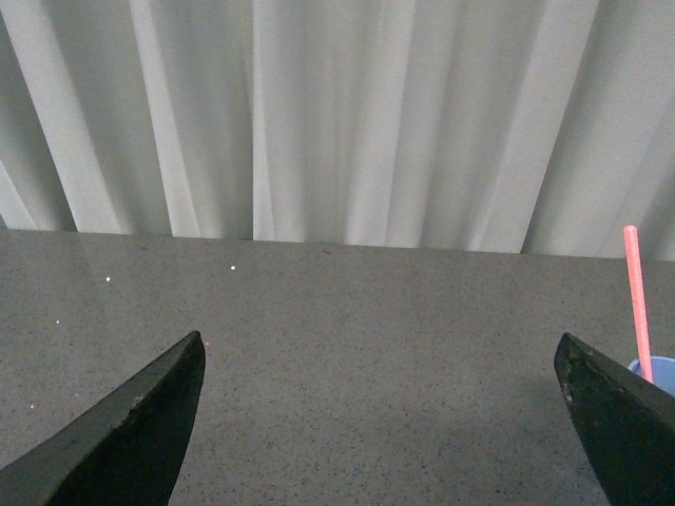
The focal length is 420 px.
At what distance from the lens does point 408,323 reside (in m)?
0.52

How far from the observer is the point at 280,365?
17.96 inches

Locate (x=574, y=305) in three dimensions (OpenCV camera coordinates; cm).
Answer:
(31.6, 6.1, 55.7)

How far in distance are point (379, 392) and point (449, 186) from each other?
0.35m

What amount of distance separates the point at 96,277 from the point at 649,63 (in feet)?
2.52

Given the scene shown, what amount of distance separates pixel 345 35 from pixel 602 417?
0.55 m

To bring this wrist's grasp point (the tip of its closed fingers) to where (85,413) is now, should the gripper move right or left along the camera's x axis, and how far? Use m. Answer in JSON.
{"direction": "left", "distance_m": 0.051}

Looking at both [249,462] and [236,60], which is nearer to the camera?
[249,462]

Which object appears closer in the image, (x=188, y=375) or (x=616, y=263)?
(x=188, y=375)

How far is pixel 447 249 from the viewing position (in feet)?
2.26

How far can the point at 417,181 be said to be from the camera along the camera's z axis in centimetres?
62.0

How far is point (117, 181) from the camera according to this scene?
2.160 feet

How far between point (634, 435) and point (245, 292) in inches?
20.66

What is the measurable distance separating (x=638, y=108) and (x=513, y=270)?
0.854ft

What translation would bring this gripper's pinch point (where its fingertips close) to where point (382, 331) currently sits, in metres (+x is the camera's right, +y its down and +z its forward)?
(0.046, 0.065, 0.404)

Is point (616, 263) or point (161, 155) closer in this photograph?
point (161, 155)

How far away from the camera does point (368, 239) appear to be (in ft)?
2.24

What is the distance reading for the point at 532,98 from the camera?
526 mm

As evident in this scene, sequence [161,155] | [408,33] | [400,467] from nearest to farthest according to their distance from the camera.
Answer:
1. [400,467]
2. [408,33]
3. [161,155]

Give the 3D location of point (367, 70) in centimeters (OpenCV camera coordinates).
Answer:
(4.0, -24.5, 54.3)

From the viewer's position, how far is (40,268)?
24.22 inches

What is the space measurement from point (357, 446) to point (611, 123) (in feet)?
1.69

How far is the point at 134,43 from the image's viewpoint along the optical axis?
0.54 metres

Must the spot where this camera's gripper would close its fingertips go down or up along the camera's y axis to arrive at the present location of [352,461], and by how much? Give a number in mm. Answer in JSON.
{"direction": "down", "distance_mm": 153}

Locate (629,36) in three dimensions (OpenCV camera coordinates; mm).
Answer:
(346, -264, 494)

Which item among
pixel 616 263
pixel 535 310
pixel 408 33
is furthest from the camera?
pixel 616 263

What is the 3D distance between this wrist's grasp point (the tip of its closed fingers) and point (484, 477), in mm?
318
